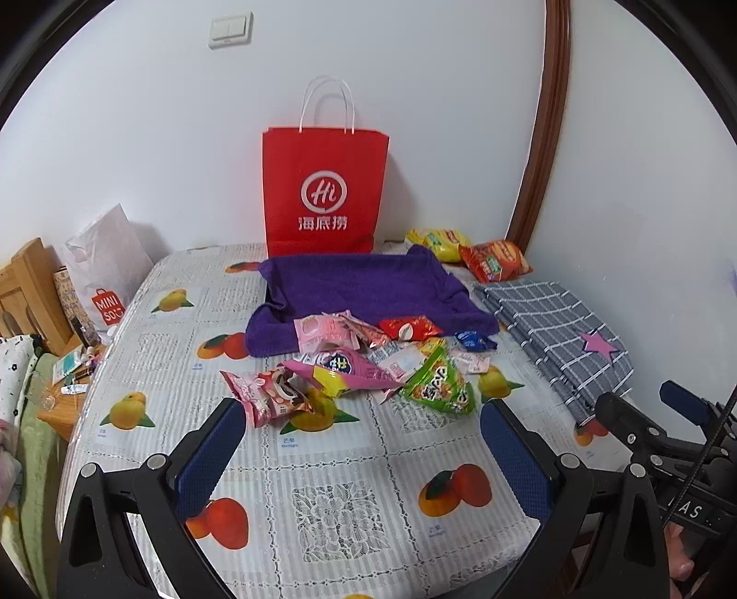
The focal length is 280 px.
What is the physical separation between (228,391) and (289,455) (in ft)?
0.382

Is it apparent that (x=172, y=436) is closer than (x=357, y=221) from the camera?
Yes

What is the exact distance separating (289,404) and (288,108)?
0.555 metres

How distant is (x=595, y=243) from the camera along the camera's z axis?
50.9 centimetres

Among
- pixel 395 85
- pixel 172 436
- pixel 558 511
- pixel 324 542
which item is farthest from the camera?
pixel 395 85

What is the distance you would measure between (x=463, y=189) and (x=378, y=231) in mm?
257

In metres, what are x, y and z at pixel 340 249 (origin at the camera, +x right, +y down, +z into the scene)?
(-0.051, -0.147, 0.572)

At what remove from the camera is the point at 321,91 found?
43.5cm

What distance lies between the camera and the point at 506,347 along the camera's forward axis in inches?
16.51

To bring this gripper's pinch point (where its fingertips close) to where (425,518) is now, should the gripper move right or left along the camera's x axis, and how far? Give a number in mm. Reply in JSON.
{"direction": "right", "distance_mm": 58}

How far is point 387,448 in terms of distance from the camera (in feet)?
0.896

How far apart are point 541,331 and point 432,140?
0.487 metres

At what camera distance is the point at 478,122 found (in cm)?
53.5

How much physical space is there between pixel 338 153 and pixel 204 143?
307 mm

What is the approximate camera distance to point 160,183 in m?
0.465

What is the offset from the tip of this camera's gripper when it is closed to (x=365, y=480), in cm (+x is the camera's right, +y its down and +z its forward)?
(0.1, 12.0, 11.3)

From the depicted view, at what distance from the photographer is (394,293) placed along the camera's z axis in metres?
0.500

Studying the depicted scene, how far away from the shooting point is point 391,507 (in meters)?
0.223

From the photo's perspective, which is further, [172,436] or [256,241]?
[256,241]

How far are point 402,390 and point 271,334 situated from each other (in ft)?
0.588

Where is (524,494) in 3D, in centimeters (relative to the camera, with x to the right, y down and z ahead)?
(5.1, 5.5, 6.6)

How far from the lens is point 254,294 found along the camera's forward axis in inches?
18.20

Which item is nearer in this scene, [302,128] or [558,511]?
[558,511]

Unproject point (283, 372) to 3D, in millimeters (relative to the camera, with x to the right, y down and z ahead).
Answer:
(-85, 54, 283)

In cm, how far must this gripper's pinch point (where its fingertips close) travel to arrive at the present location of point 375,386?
16.8

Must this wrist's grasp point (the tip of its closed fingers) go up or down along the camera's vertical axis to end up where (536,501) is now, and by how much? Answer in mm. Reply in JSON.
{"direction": "down", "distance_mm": 18}

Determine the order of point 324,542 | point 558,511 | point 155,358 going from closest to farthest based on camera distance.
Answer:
point 558,511 → point 324,542 → point 155,358
